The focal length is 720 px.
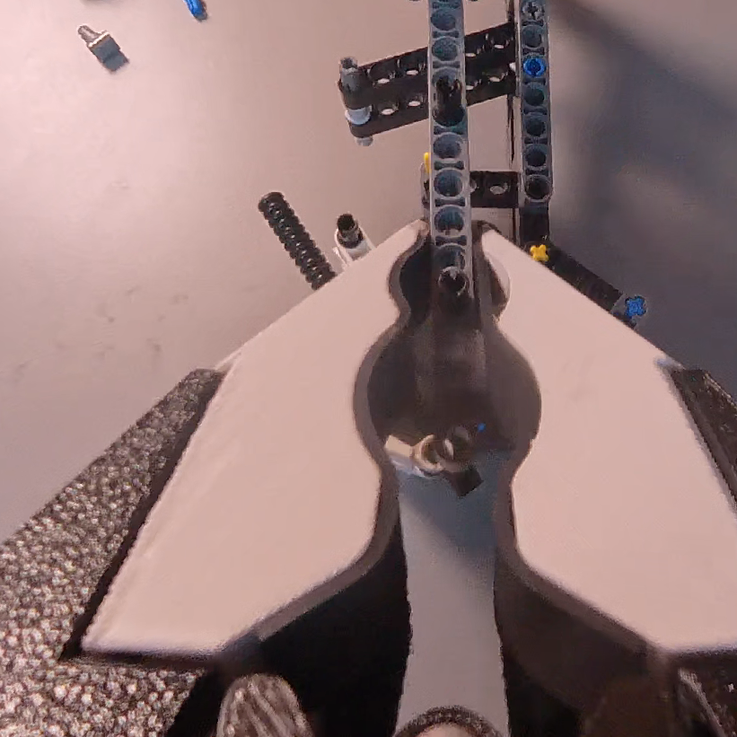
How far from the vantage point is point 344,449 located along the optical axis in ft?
0.28

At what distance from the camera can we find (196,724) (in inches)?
2.55

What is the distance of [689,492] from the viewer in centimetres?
7.6

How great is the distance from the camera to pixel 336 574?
0.239 feet
